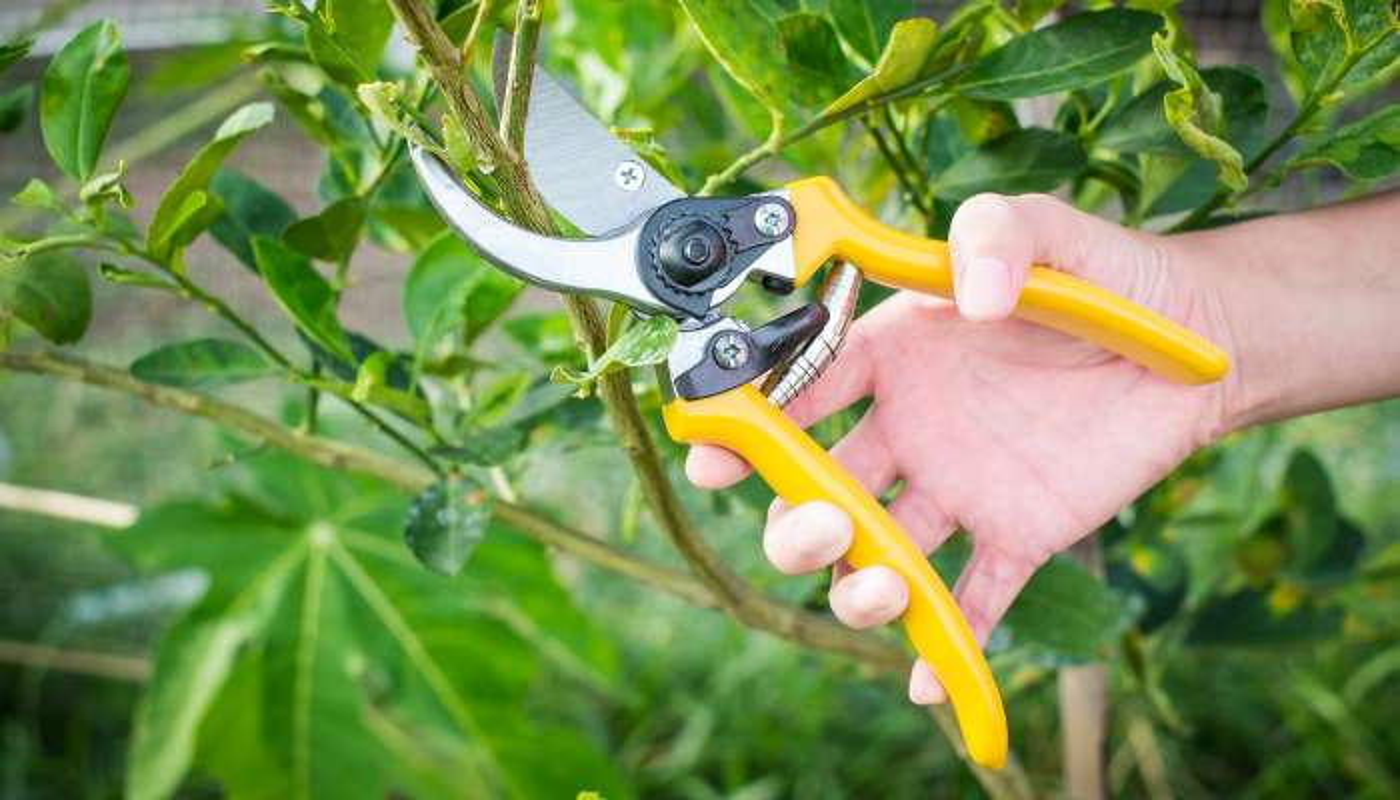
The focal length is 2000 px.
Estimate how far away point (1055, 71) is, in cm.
46.8
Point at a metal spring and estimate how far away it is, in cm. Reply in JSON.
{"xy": [819, 343], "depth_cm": 47.2}
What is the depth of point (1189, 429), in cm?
52.9
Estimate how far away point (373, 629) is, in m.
0.713
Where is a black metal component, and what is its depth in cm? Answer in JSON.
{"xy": [749, 353], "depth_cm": 46.9}
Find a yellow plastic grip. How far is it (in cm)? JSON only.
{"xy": [1037, 299], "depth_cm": 47.8}
